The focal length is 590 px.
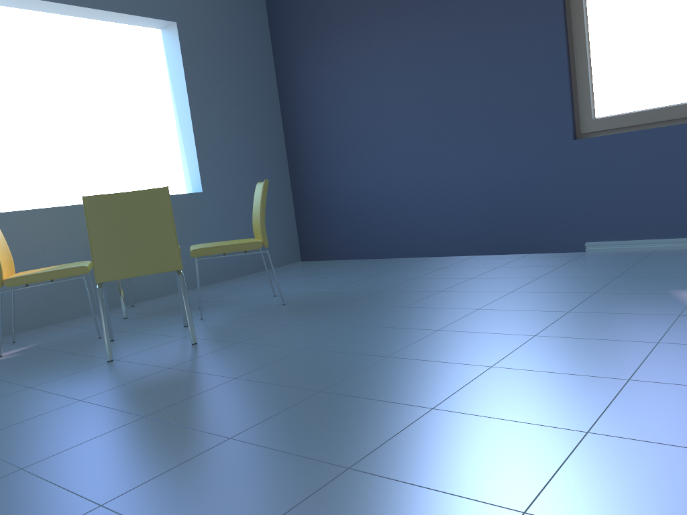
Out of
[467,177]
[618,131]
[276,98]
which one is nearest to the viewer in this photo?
[618,131]

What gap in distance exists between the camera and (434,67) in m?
4.25

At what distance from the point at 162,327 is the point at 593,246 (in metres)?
2.64

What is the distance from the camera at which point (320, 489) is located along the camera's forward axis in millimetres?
1193

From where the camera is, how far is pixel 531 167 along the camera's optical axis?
393 cm

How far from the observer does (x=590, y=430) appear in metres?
1.30

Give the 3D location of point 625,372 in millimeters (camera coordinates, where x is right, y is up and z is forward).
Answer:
(768, -313, 1619)

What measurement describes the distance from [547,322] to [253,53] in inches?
147

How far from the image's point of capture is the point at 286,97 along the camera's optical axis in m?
5.17

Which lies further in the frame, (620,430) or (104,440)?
(104,440)

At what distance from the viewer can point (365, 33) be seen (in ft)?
14.9

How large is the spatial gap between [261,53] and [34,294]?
8.94 ft

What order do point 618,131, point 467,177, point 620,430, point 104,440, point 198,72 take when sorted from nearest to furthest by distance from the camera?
point 620,430 → point 104,440 → point 618,131 → point 467,177 → point 198,72

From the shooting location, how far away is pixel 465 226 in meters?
4.30

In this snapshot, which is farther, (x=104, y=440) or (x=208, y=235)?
(x=208, y=235)

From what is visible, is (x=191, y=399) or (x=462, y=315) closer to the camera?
(x=191, y=399)

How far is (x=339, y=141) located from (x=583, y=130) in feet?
6.35

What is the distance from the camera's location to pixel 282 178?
523cm

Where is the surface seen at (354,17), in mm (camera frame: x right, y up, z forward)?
(85, 1858, 4595)

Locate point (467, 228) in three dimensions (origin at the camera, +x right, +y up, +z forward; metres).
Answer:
(0.90, 0.21, 4.29)

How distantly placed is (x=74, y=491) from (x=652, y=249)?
3.35m

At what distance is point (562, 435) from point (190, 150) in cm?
387

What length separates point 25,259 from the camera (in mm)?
3549
